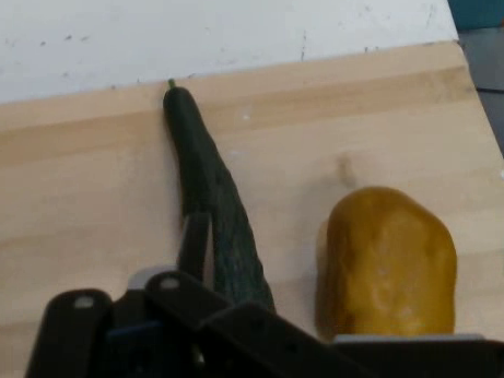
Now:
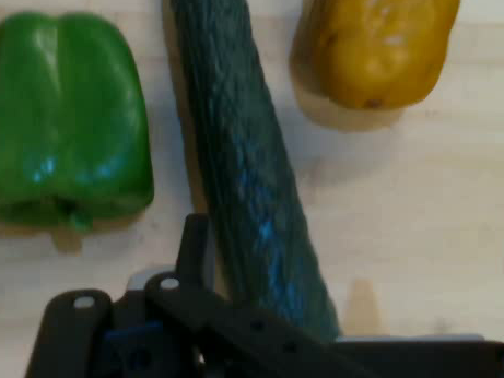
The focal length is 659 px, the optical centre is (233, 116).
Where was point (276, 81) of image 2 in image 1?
hidden
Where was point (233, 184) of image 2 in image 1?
out of view
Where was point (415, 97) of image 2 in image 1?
hidden
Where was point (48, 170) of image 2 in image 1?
out of view
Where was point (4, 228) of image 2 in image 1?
out of view
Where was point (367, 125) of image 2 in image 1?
hidden
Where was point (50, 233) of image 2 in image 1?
out of view
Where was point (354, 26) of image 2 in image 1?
[367, 307]
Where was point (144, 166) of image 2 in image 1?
out of view
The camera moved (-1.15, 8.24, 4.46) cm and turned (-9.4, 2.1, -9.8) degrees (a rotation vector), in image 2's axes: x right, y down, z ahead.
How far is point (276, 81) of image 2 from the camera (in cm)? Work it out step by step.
Same point in image 1: hidden, so can't triangulate
Depth: about 31.4 cm
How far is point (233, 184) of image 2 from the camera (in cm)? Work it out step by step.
Same point in image 1: out of view, so can't triangulate
Depth: about 25.6 cm
